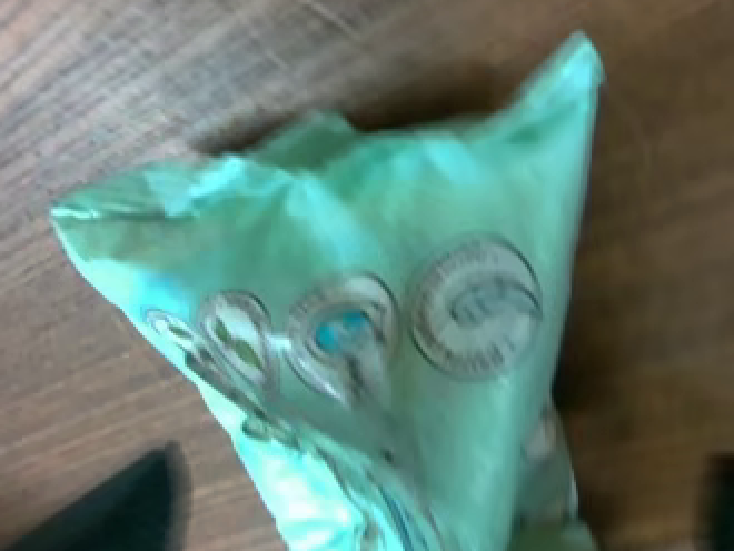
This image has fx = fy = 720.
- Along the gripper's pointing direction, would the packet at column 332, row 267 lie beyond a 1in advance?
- No
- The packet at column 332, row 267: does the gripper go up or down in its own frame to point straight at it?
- Up
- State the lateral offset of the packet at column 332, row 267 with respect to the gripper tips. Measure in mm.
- Left by 14mm
